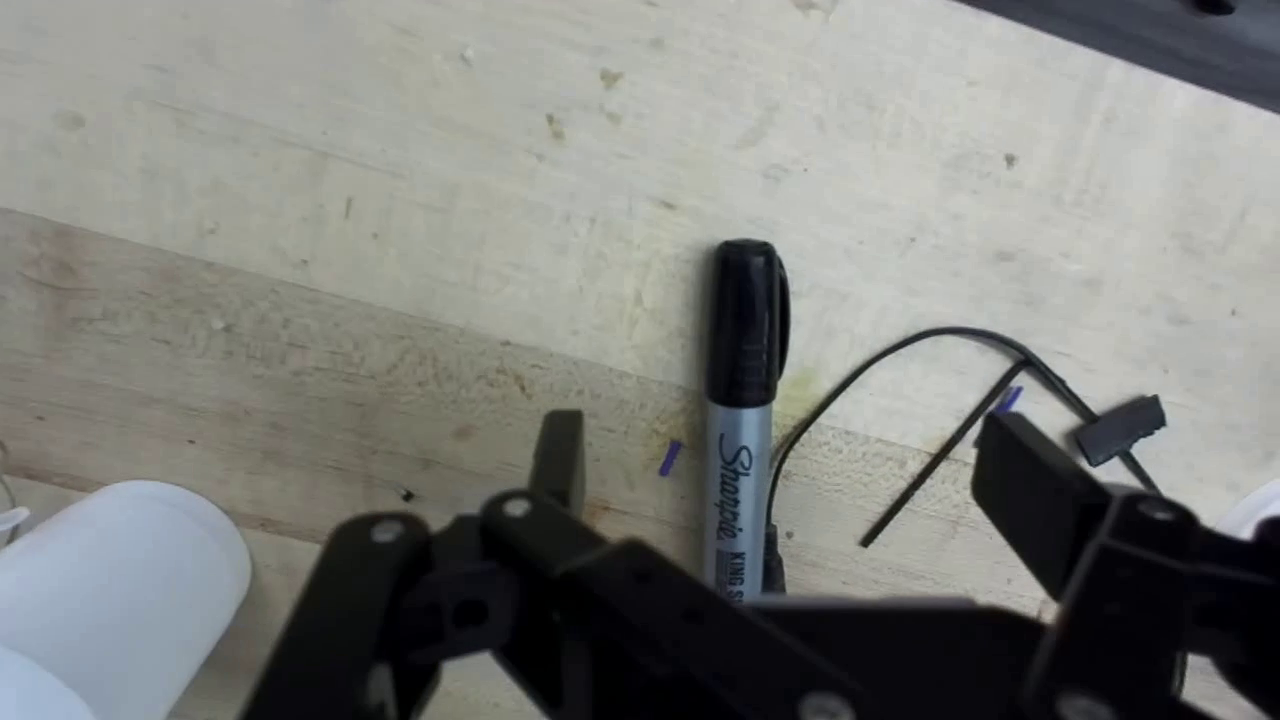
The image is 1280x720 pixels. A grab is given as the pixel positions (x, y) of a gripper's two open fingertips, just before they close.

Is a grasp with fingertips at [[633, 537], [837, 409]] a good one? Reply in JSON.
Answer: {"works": true}

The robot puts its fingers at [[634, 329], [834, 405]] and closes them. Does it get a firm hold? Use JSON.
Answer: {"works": true}

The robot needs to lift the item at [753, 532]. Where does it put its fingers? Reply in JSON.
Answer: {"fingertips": [[669, 427], [796, 422]]}

